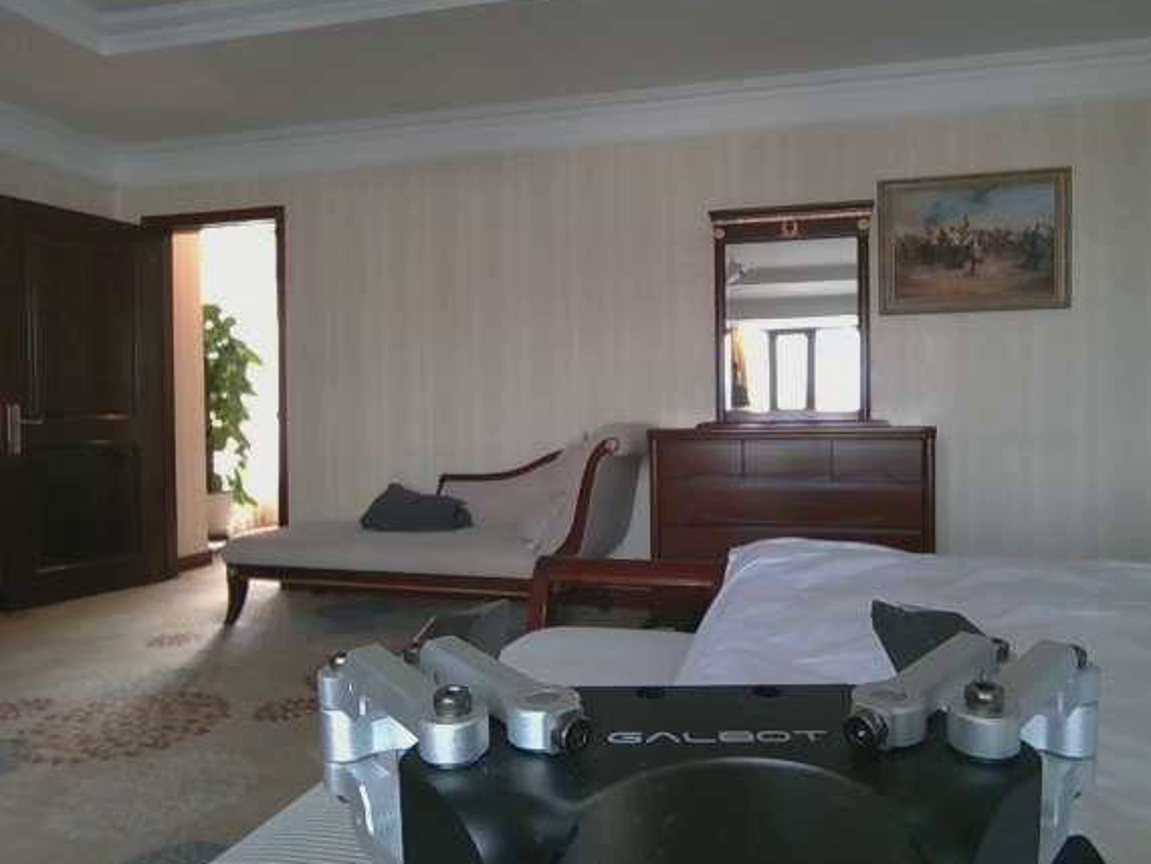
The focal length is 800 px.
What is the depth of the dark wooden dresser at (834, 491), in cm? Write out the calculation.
Real size ≈ 108.3 cm
Endpoints: (653, 491), (933, 491)
Apparent size = 933 − 653 = 280 px
Depth = focal length × real size ÷ apparent size = 800 × 108.3 ÷ 280 = 309.4 cm
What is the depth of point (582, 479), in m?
3.03
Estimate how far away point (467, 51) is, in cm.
320.9
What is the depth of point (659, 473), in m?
3.23
